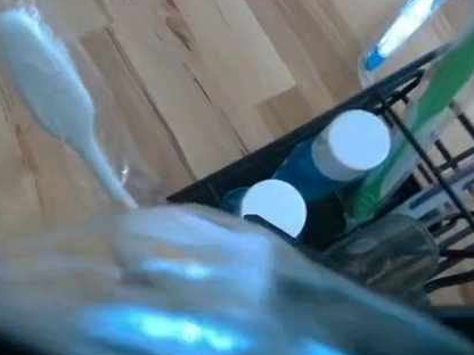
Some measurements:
The distance from the camera to the white cap at pixel (350, 149) comes out to 13 cm.
The real width of the white cap at pixel (350, 149) is roughly 3 cm.
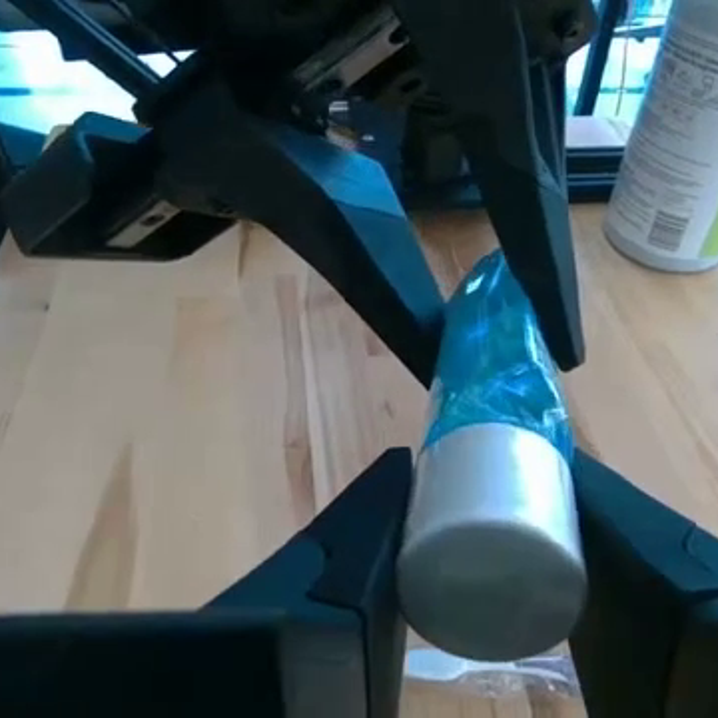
The distance from the camera to the white cap at pixel (491, 569) comes out to 7 cm.
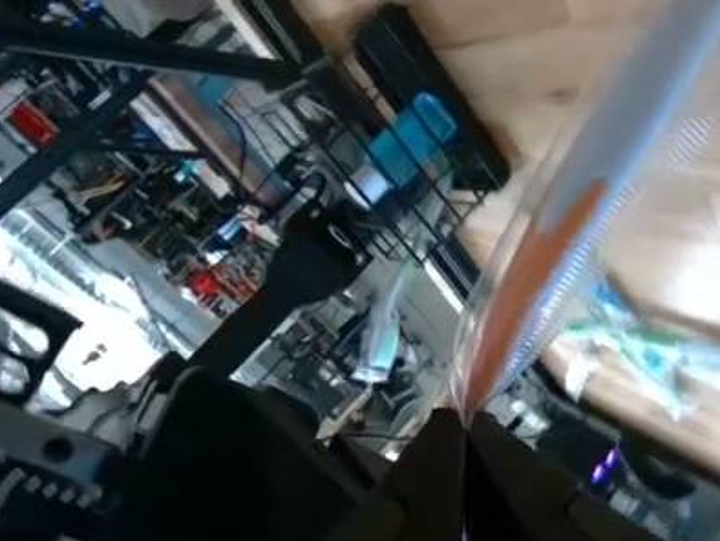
The distance from the camera to the white cap at pixel (368, 183) comes out to 42 cm.
